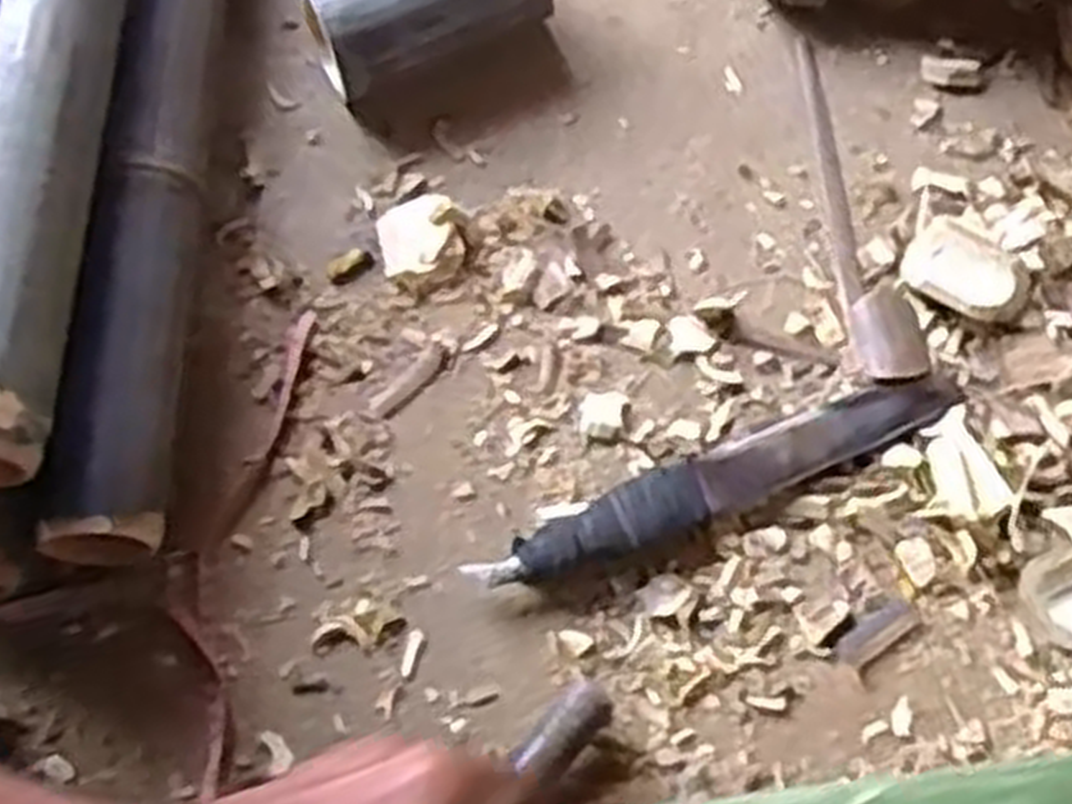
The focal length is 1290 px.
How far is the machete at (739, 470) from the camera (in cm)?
70.3
